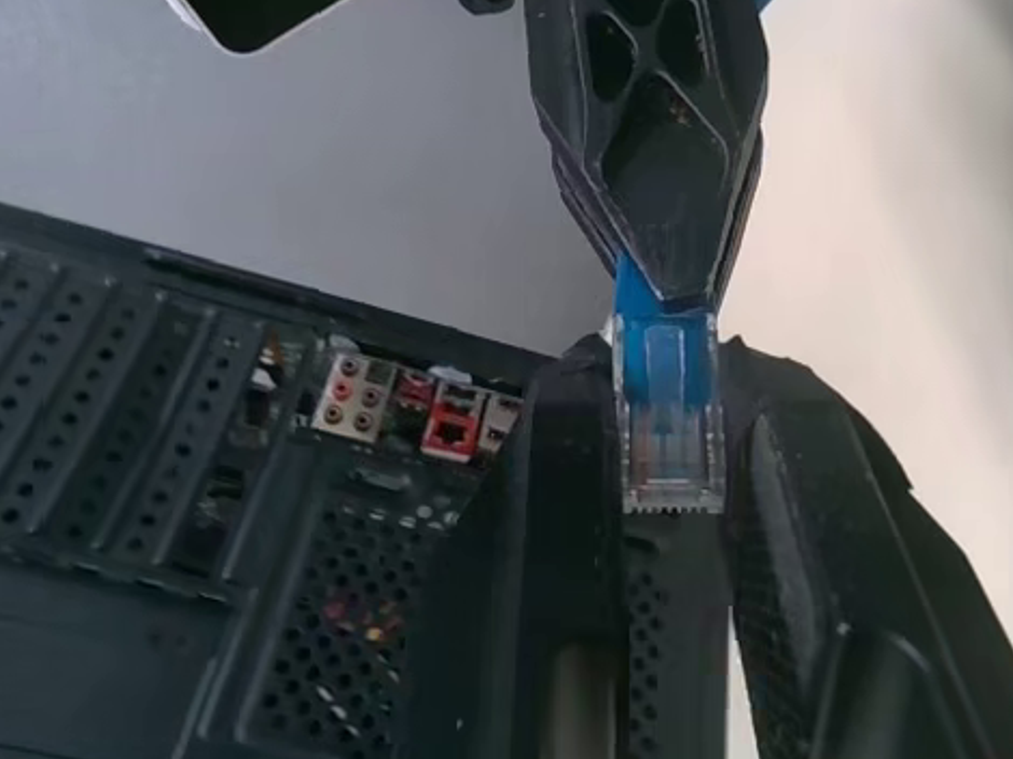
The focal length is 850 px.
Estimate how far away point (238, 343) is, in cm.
33.7
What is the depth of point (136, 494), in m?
0.291
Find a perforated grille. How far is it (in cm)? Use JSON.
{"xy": [328, 699], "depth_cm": 27.2}
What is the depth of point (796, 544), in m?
0.066
